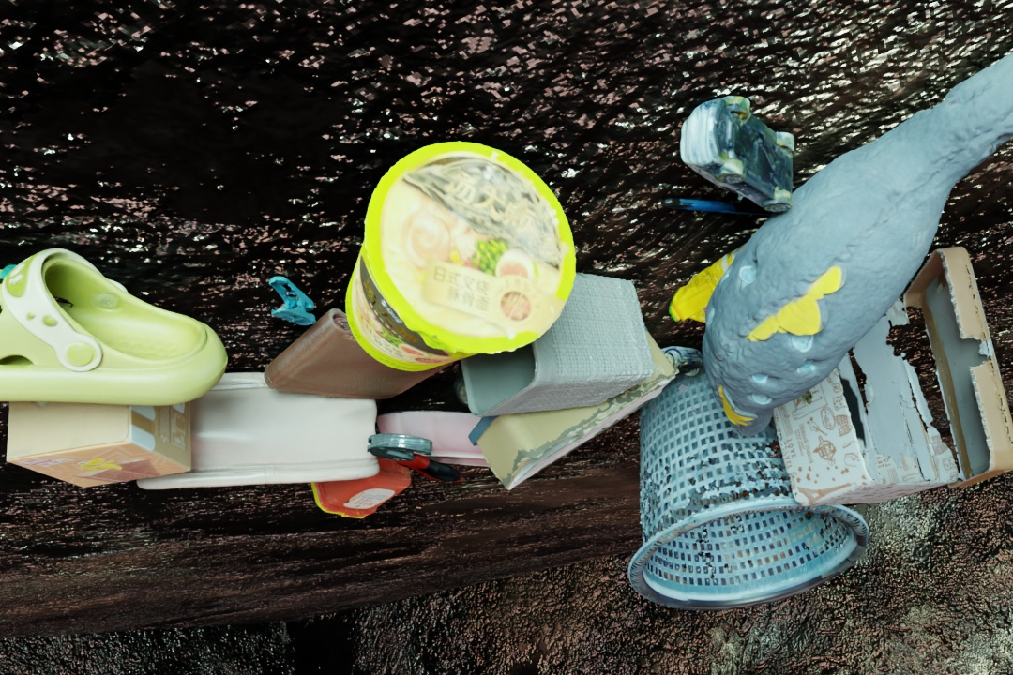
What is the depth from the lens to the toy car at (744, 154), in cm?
46.3
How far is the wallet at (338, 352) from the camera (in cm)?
67.2
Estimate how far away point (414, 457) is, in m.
0.78
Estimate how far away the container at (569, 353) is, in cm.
62.5
